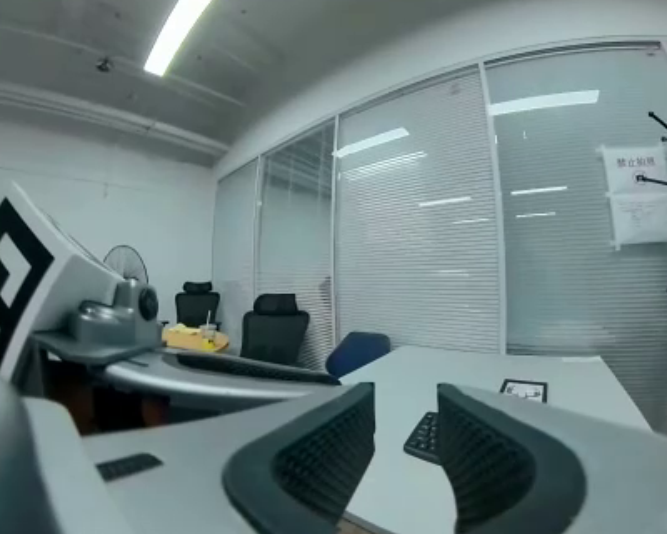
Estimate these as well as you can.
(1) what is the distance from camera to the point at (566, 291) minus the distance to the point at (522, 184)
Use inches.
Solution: -5.5 in
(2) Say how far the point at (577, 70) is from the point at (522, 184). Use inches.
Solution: 29.1 in
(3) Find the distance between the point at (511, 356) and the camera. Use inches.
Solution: 36.4 in
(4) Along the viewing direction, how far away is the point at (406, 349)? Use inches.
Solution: 49.6 in
